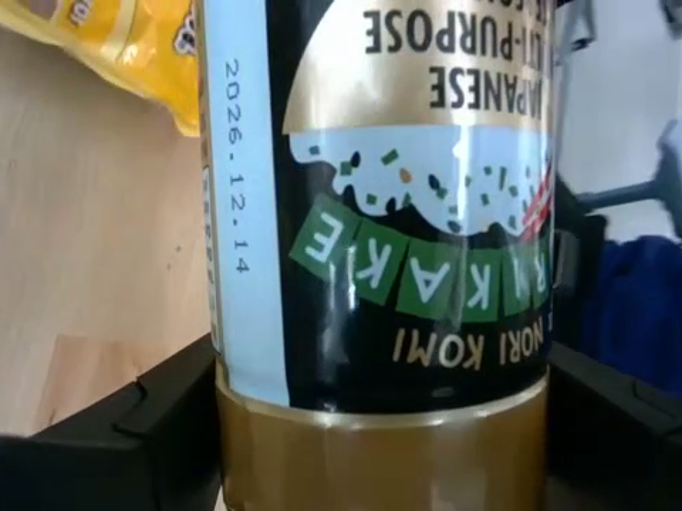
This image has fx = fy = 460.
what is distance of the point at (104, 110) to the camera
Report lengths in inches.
7.1 in

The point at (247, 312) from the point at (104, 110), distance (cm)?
15.6 cm

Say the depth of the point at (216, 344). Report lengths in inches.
2.9 in

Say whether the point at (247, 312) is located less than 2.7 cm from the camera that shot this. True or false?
false

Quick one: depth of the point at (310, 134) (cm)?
5.7 cm

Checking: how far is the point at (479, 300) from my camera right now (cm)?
6.0 cm

